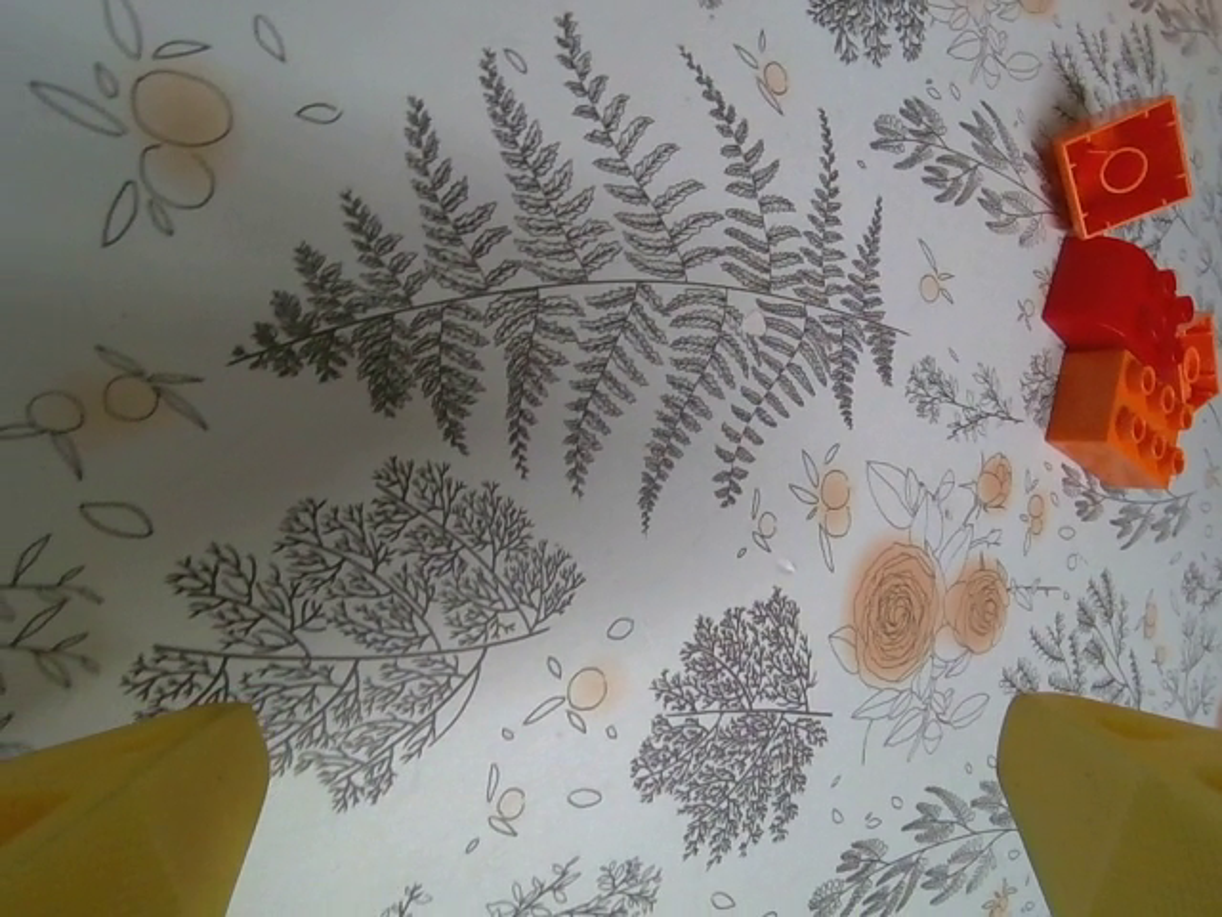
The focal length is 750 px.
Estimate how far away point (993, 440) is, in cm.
22.7
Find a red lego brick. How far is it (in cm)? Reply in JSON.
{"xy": [1121, 163], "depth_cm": 22.8}
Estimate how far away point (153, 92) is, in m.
0.107
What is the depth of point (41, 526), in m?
0.102
